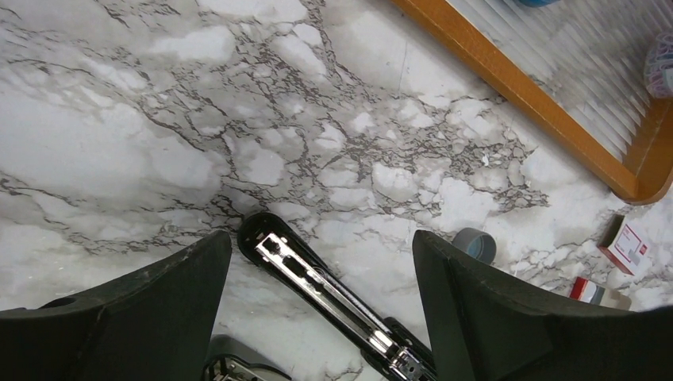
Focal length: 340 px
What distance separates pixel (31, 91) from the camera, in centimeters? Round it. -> Somewhere near 16 centimeters.
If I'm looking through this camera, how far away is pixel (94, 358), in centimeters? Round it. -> That's 6 centimeters.
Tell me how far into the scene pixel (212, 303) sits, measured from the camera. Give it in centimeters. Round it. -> Pixel (212, 303) sits about 12 centimeters away.
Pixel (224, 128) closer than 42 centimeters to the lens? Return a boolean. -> True
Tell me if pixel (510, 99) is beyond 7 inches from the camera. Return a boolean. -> True
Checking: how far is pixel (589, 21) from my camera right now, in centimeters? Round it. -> Roughly 29 centimeters.
